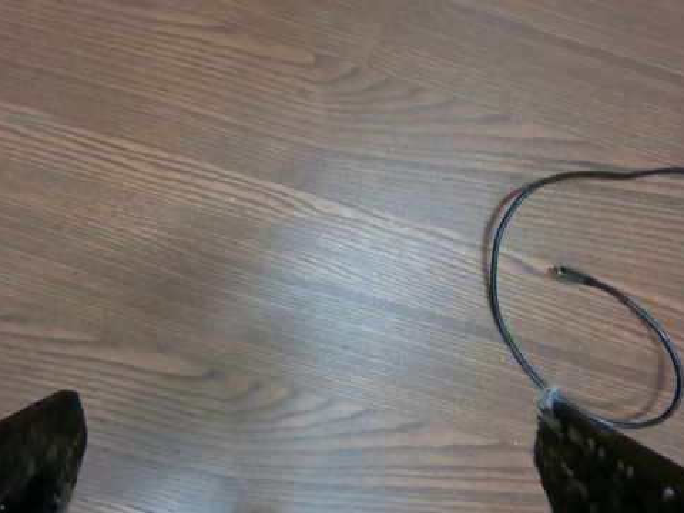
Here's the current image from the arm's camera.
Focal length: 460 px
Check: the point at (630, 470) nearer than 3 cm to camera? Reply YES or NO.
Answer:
NO
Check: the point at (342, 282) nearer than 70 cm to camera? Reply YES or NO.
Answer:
YES
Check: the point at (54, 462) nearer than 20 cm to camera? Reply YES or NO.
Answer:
YES
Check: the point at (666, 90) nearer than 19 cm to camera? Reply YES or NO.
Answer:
NO
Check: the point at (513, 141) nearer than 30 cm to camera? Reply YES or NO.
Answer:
NO
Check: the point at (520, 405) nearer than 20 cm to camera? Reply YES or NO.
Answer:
NO
